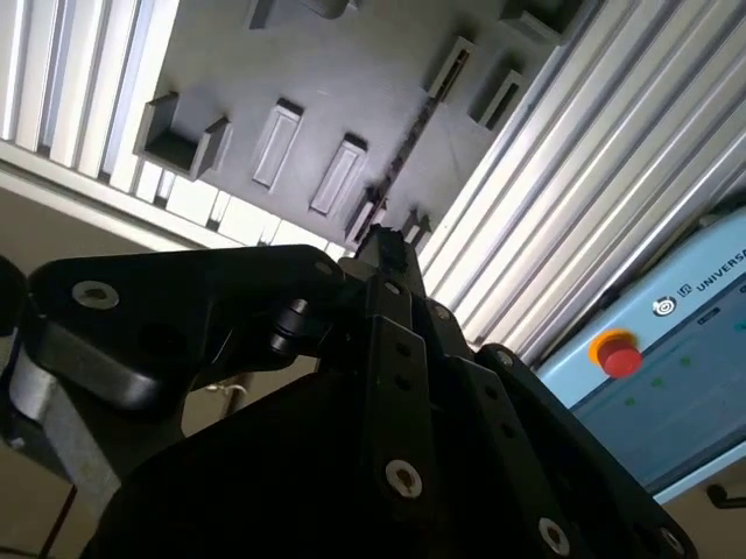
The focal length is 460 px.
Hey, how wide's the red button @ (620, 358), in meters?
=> 0.027 meters
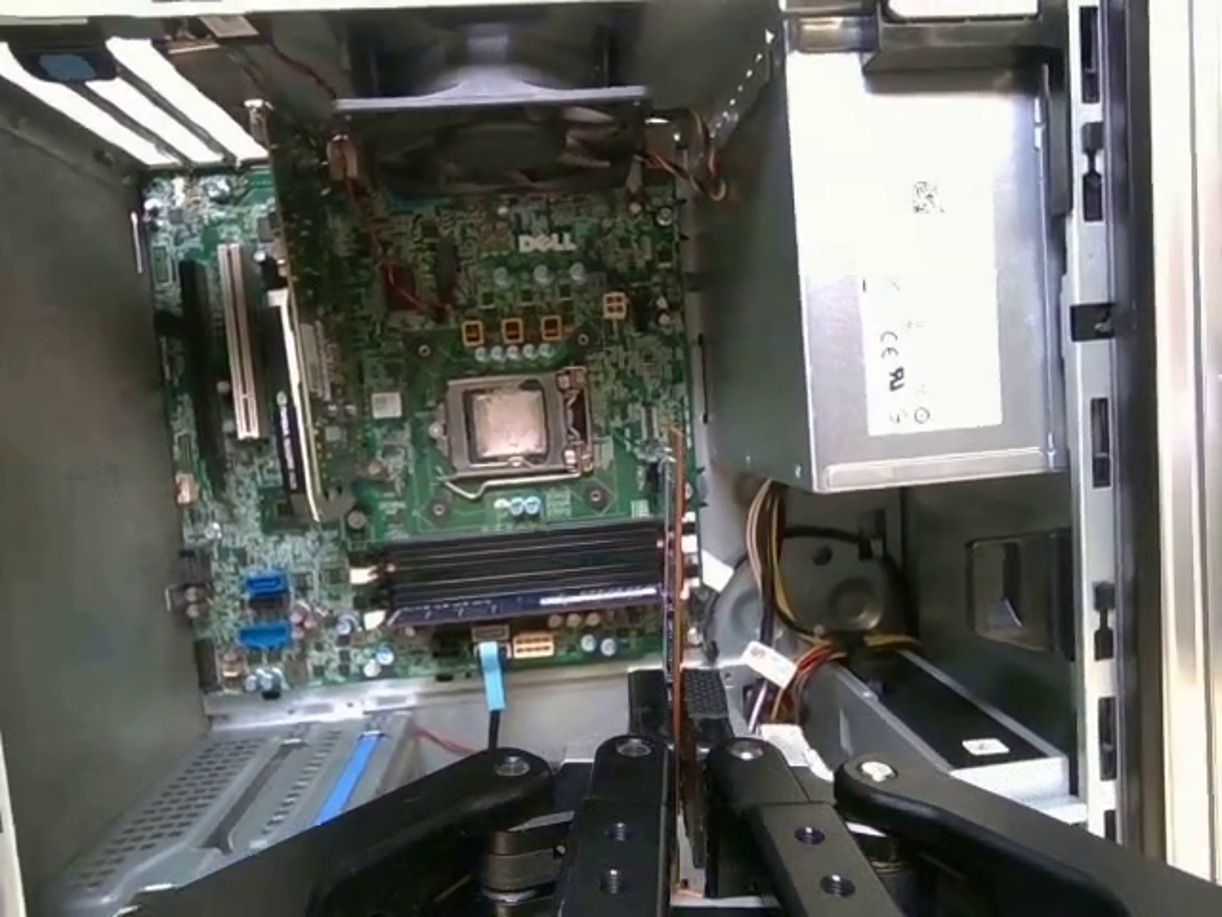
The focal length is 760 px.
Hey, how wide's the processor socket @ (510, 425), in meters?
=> 0.047 meters
